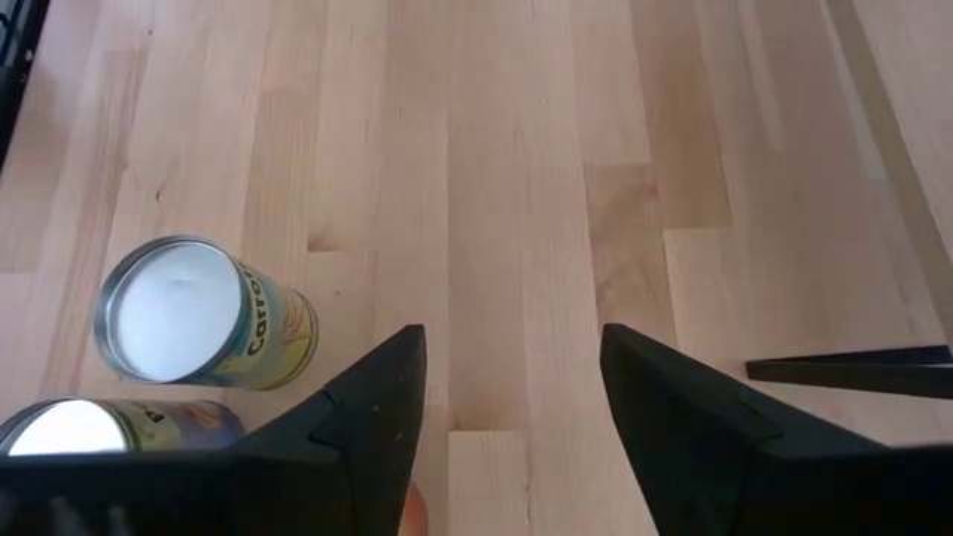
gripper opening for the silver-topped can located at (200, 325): 6.4 centimetres
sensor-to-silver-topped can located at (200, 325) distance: 21.4 centimetres
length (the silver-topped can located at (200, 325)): 11.2 centimetres
